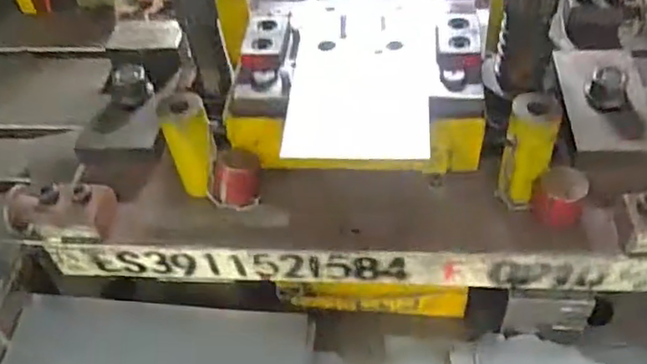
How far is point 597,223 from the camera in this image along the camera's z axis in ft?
1.80

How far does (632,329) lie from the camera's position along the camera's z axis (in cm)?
61.2

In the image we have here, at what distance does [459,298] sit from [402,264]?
8.8 cm

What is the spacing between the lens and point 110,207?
23.00 inches

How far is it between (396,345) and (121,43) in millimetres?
442

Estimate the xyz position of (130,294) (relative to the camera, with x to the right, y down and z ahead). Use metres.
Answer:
(-0.216, 0.127, 0.707)

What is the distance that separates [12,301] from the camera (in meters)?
0.56

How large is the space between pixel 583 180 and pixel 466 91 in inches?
4.90

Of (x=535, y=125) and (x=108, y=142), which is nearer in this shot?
(x=535, y=125)

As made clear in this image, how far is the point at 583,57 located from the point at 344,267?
359 mm

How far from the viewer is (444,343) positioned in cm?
60.8

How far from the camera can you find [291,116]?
1.782 feet

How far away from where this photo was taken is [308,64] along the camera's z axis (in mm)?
589

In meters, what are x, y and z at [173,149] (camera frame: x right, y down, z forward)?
(-0.135, -0.029, 0.571)

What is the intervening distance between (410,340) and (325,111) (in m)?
0.24

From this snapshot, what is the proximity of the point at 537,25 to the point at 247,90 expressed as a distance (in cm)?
26.3

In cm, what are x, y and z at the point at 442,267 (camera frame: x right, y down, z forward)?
(10.5, 7.5, 54.5)

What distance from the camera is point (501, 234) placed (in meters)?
0.54

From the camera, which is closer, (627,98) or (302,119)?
(302,119)

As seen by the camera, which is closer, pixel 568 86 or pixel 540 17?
pixel 540 17

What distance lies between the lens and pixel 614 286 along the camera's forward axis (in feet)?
1.80
